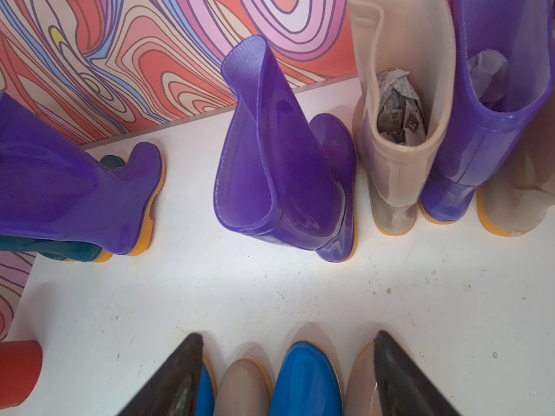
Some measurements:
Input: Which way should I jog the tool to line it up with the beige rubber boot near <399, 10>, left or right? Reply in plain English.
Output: My answer: right.
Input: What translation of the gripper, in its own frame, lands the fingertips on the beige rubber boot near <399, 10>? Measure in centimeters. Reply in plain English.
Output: Measured from the fingertips in the gripper's own frame, the beige rubber boot near <399, 10> lies 8.9 cm right, 12.0 cm up and 19.6 cm forward.
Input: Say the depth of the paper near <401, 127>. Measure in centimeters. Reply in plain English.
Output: Around 24.7 cm.
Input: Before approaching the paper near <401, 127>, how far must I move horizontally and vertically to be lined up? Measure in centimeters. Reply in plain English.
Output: 10.5 cm right and 3.3 cm up should do it.
